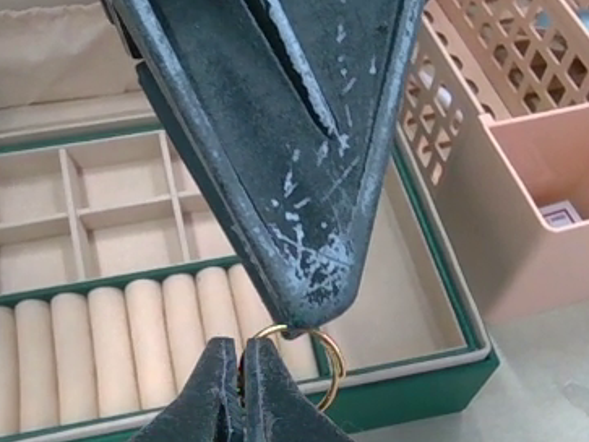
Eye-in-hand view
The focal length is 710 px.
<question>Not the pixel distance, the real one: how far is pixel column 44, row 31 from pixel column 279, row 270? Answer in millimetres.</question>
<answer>267</answer>
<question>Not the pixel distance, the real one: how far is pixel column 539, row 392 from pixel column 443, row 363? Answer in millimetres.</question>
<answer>90</answer>
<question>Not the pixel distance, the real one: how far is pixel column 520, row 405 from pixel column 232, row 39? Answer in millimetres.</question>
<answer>283</answer>
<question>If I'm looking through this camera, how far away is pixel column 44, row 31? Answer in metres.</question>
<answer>0.343</answer>
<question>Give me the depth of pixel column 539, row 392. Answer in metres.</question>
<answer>0.359</answer>
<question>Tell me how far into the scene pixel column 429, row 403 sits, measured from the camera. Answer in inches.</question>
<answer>12.9</answer>
